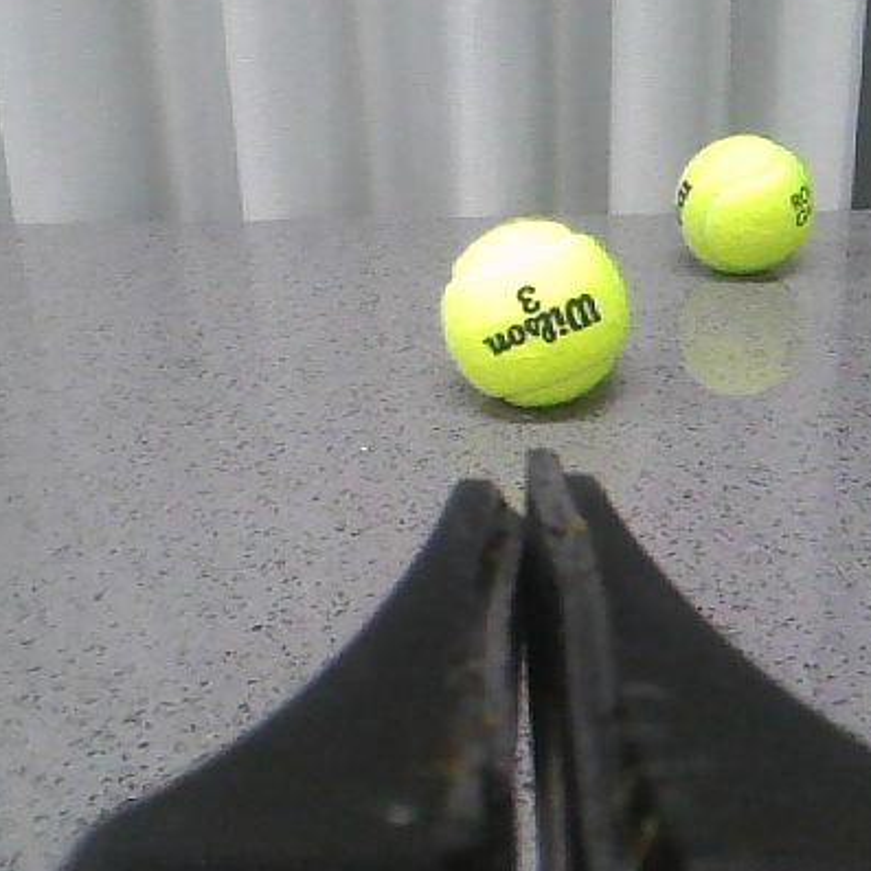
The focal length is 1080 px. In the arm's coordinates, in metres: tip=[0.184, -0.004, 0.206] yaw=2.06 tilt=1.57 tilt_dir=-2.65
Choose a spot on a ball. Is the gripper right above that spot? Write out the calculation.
Ball: pixel (534, 306)
Where the gripper would land: below the picture
Error right in the picture ≈ 0.006 m
Error up in the picture ≈ 0.237 m
Picture right, in the arm's axes = (cos(yaw), sin(yaw)) = (cos(2.06), sin(2.06)) = (-0.470, 0.883)
Picture up, in the arm's axes = (-sin(yaw), cos(yaw)) = (-0.883, -0.470)
Move = error right × picture right + error up × picture up = 0.006 × (-0.470, 0.883) + 0.237 × (-0.883, -0.470) = (-0.212, -0.106) m
Target = tip + move = (0.184, -0.004) + (-0.212, -0.106) = (-0.028, -0.110) m
Distance to move = √((-0.212)² + (-0.106)²) = 0.237 m
Lined up (within 0.02 m)? 0.237 ≥ 0.02, so no
